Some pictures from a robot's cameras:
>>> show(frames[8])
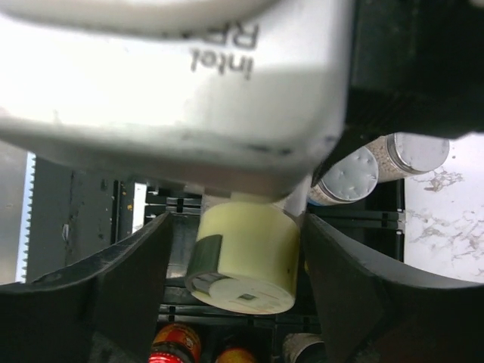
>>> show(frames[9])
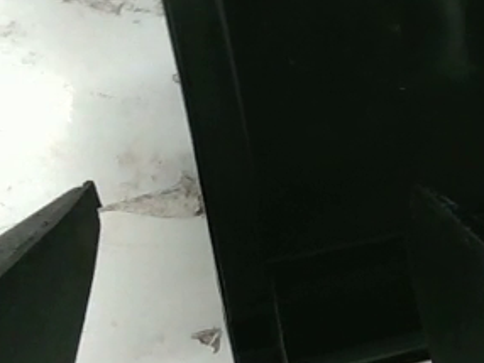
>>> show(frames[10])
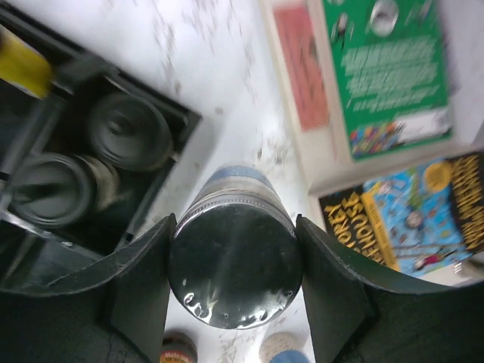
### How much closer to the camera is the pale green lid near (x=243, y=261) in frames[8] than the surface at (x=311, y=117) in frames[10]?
19.7 cm.

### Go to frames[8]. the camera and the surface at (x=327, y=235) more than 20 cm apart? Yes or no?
No.

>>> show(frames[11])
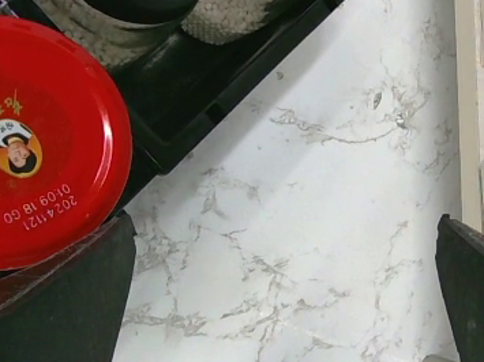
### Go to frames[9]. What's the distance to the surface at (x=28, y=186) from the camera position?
19.3 cm.

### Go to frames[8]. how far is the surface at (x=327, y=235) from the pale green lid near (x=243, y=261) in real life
3.3 cm.

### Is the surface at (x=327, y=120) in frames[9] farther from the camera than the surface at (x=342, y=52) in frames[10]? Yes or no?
No.

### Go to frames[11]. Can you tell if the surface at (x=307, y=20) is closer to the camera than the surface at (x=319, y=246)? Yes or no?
Yes.

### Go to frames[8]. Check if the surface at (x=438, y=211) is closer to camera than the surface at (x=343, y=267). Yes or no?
No.

